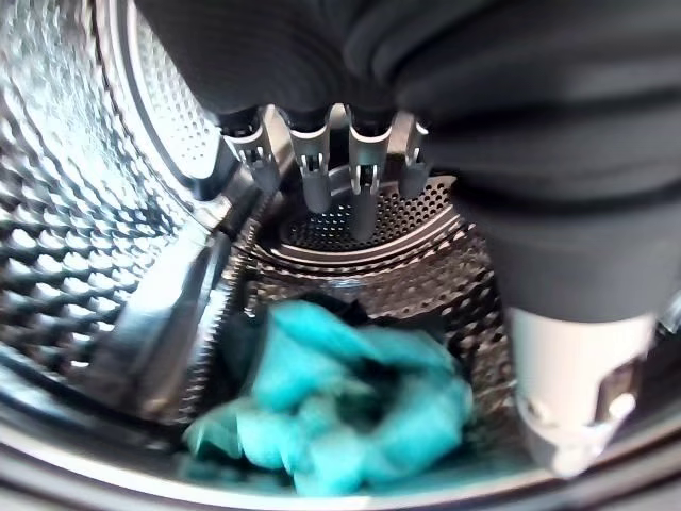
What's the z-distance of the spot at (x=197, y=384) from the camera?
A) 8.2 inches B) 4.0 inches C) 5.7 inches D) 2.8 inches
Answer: C
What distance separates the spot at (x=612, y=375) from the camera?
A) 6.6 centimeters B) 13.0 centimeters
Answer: A
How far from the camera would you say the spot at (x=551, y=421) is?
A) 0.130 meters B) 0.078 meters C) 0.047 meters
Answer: B
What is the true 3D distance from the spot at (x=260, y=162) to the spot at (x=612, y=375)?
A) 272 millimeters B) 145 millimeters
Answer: B
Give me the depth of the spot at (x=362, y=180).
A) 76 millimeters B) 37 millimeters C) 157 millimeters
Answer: C
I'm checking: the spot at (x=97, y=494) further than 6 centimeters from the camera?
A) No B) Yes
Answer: B
